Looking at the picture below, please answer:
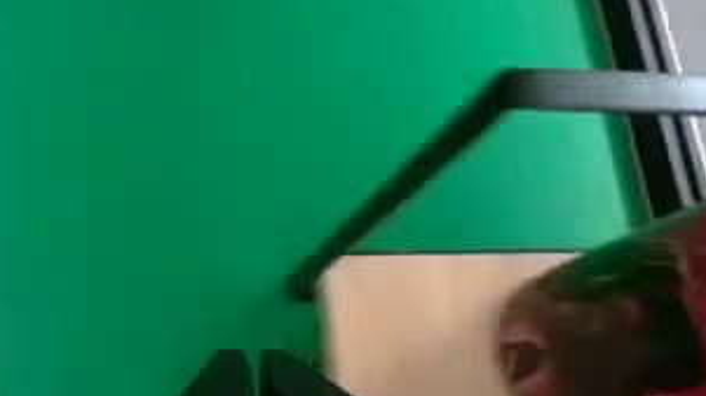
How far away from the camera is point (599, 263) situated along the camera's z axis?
0.273 m

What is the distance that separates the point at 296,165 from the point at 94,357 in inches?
5.22

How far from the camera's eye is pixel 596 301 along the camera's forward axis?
0.265 metres

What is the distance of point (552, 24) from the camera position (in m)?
0.459

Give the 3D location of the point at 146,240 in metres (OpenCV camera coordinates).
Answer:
(-0.092, 0.018, 0.329)

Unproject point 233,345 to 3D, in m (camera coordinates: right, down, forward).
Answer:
(-0.052, 0.064, 0.326)

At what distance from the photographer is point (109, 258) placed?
0.320 meters

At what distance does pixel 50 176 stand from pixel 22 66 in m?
0.057

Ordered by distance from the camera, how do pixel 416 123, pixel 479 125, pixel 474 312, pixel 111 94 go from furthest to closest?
pixel 416 123, pixel 111 94, pixel 474 312, pixel 479 125

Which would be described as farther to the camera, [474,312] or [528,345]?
[474,312]

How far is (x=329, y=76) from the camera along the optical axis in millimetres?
396

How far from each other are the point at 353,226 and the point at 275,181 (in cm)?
10.0

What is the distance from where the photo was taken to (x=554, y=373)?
281 millimetres

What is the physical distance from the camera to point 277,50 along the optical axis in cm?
39.1

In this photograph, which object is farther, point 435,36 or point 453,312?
point 435,36

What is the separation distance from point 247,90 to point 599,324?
196mm

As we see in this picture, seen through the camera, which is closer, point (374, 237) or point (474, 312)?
point (474, 312)

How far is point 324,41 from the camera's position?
0.403 m

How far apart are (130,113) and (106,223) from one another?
0.185 ft

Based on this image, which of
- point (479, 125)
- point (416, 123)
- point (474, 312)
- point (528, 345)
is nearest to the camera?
point (479, 125)

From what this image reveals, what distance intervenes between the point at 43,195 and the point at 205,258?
0.254 ft

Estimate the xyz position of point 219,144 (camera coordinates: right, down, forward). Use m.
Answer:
(-0.064, -0.026, 0.360)

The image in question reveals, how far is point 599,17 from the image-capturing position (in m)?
0.473
